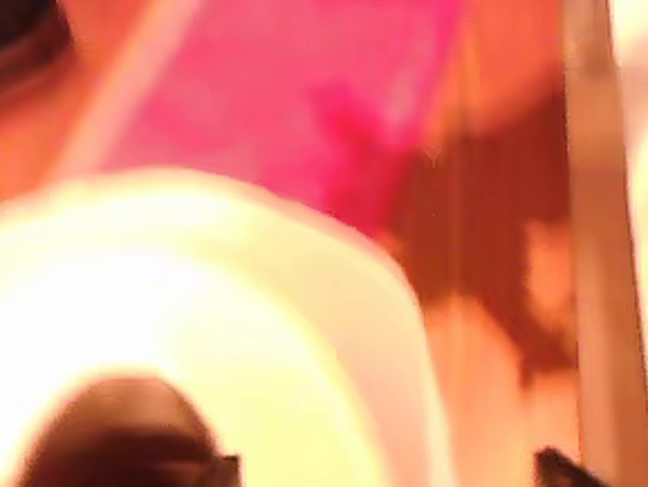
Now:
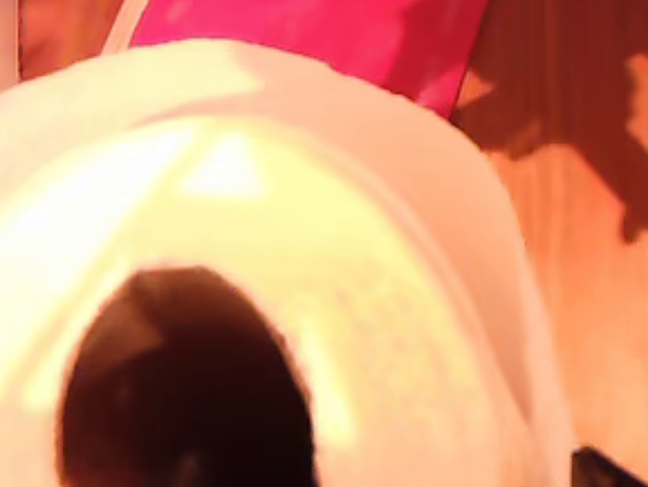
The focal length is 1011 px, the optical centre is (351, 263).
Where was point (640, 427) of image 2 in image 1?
out of view
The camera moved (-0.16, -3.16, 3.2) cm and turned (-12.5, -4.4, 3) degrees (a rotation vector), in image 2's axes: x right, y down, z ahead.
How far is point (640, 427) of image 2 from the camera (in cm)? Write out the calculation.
Match in image 1: out of view, so can't triangulate
Estimated depth ≈ 33.7 cm
